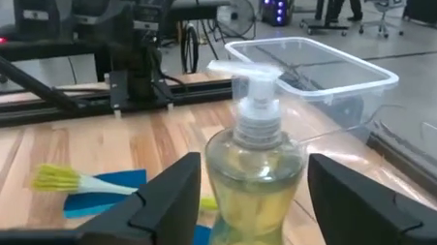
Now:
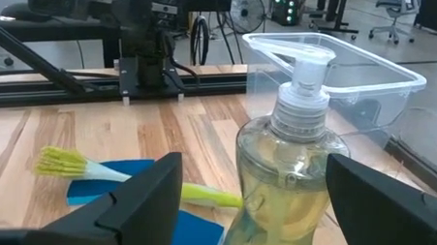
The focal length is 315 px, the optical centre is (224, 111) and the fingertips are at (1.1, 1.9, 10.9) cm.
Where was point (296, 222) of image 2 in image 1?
[265, 221]
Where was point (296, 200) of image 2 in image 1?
[263, 202]
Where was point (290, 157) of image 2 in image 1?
[253, 163]
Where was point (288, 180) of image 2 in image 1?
[251, 185]
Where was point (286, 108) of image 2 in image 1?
[244, 122]
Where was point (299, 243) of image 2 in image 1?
[271, 240]
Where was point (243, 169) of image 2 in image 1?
[213, 178]
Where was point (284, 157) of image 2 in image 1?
[248, 164]
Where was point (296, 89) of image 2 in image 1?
[252, 104]
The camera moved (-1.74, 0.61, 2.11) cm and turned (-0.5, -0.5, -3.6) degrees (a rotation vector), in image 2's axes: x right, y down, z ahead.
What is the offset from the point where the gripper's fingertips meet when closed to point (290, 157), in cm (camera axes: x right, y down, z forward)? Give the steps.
Match in image 1: (253, 163)
Lens distortion: small
With the camera's turn undone = (253, 163) rotated by (0.5, 0.5, 3.6) degrees = (252, 162)
Disparity in x = 252 − 290 = -38 px
Pixels from centre = 252 − 224 = 28 px
Depth = (focal length × move right − pixels from centre × move ahead) / disparity = (315 × (-1.74) − 28 × 2.11) / (-38) = (-548.1 − 59.08) / (-38) = -607.18 / (-38) = 16.0 cm
Right of the camera = (x − centre x) × depth / focal length = (290 − 224) × 16.0 / 315 = 3.4 cm
Down from the camera = (y − centre y) × depth / focal length = (157 − 111) × 16.0 / 315 = 2.3 cm
Offset = (right, down, depth) − fingertips = (3.4, 2.3, 16.0) − (1.1, 1.9, 10.9) = (2.3, 0.4, 5.1) cm
Between the fingers? no
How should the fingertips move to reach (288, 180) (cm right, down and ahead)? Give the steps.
Match in image 1: (251, 185)
Lens distortion: small
With the camera's turn undone = (251, 185) rotated by (0.5, 0.5, 3.6) degrees = (249, 184)
Disparity in x = 249 − 288 = -39 px
Pixels from centre = 249 − 224 = 25 px
Depth = (focal length × move right − pixels from centre × move ahead) / disparity = (315 × (-1.74) − 25 × 2.11) / (-39) = (-548.1 − 52.75) / (-39) = -600.85 / (-39) = 15.4 cm
Right of the camera = (x − centre x) × depth / focal length = (288 − 224) × 15.4 / 315 = 3.1 cm
Down from the camera = (y − centre y) × depth / focal length = (180 − 111) × 15.4 / 315 = 3.4 cm
Offset = (right, down, depth) − fingertips = (3.1, 3.4, 15.4) − (1.1, 1.9, 10.9) = (2.0, 1.5, 4.5) cm
Between the fingers? no
